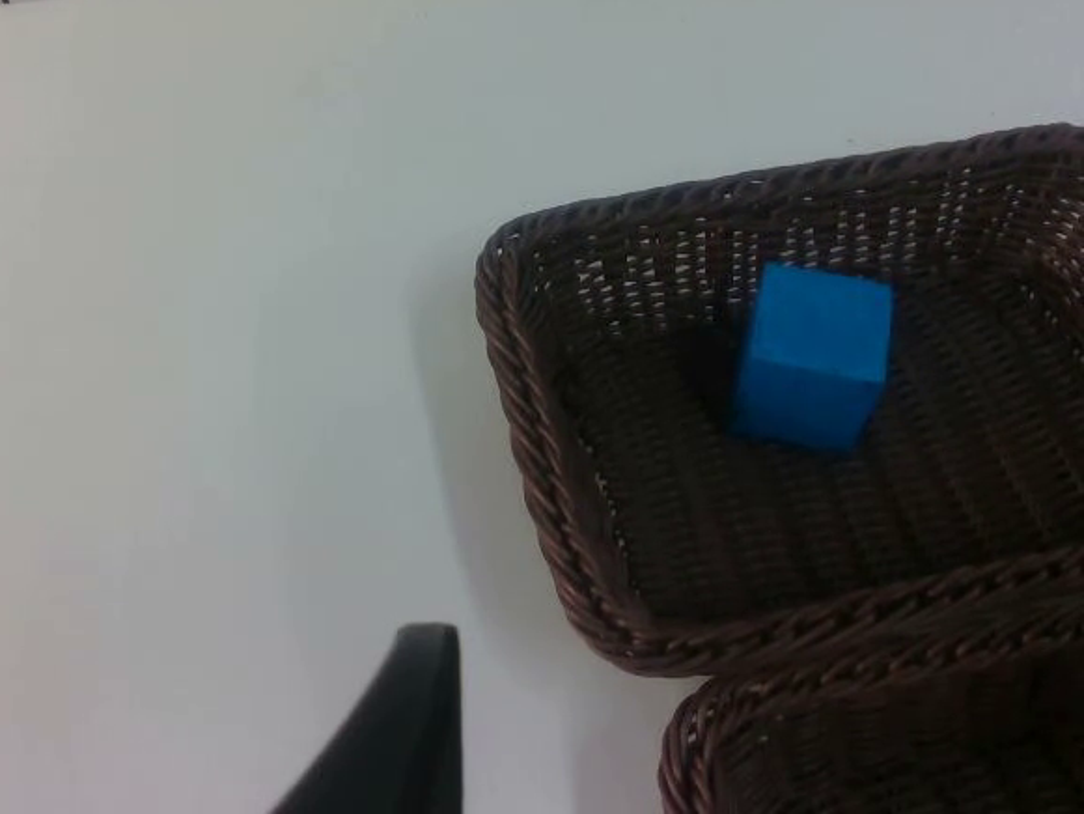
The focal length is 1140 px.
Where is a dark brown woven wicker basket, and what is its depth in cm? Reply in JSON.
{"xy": [708, 551], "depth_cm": 44.0}
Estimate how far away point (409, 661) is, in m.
0.127
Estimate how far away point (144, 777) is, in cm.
40.7
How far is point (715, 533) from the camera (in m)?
0.444
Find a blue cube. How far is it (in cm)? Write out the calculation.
Location: (816, 346)
Endpoints: (799, 443), (831, 275)
Size in pixels = sqrt((831 - 799)^2 + (443 - 275)^2) = 171 px
Actual size ≈ 6.8 cm
Distance from the camera = focal length * actual size / size in pixels = 1140 * 6.8 / 171 = 45.3 cm
